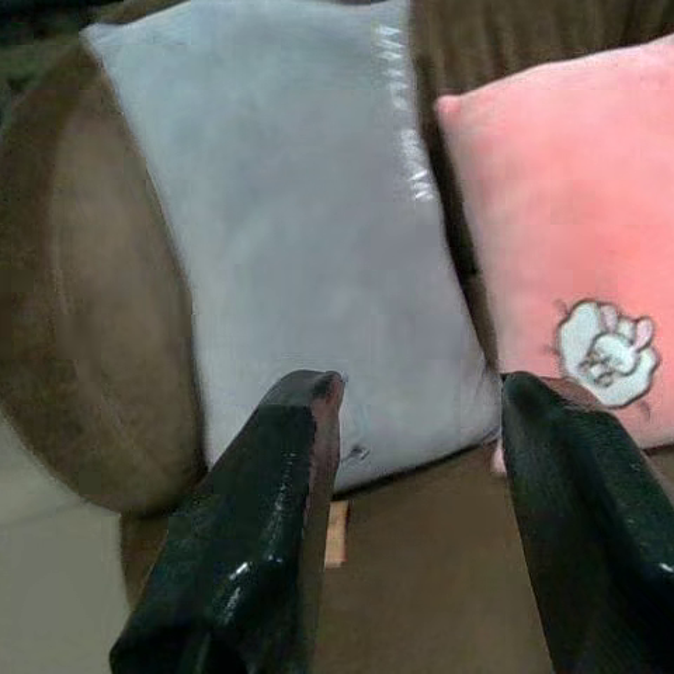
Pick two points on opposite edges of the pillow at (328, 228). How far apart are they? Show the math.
Actual size ≈ 21.5 cm
Endpoints: (182, 267), (438, 200)
Size in pixels = sqrt((438 - 182)^2 + (267 - 200)^2) = 265 px
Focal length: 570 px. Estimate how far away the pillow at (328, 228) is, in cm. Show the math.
Distance = focal length * actual size / size in pixels = 570 * 21.5 / 265 = 46.2 cm
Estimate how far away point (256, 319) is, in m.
0.435
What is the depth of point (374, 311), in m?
0.436
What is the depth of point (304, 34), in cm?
42.6
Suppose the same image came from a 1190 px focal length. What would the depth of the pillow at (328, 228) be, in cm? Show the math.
Distance = focal length * actual size / size in pixels = 1190 * 21.5 / 265 = 96.5 cm
